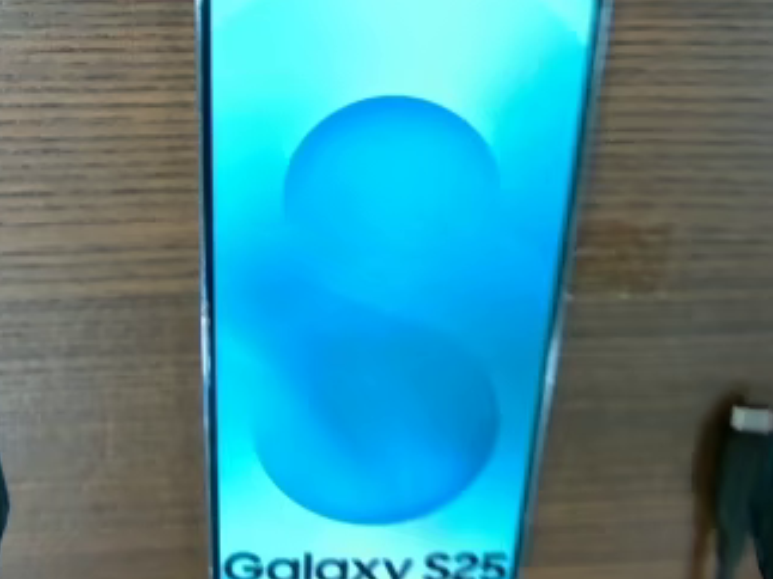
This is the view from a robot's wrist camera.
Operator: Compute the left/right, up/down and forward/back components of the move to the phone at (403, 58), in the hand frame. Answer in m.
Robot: right by 0.004 metres, up by 0.034 metres, forward by 0.062 metres
